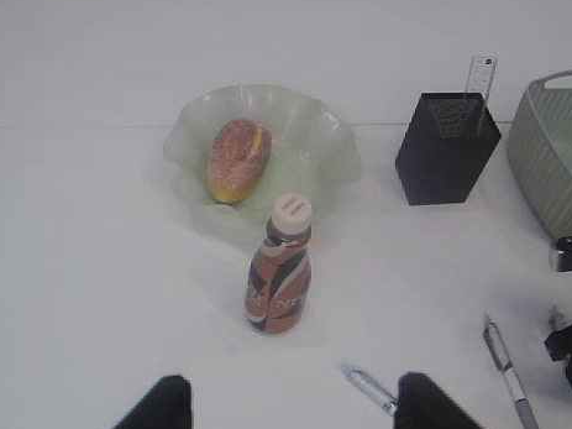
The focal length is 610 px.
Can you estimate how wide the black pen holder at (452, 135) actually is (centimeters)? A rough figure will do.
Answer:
approx. 9 cm
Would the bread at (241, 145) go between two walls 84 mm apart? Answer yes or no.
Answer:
yes
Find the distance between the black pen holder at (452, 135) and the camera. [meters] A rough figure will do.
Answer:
approx. 0.65 m
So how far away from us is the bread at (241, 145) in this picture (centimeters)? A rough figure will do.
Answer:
approx. 66 cm
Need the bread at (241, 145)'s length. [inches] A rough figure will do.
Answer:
approx. 4 in
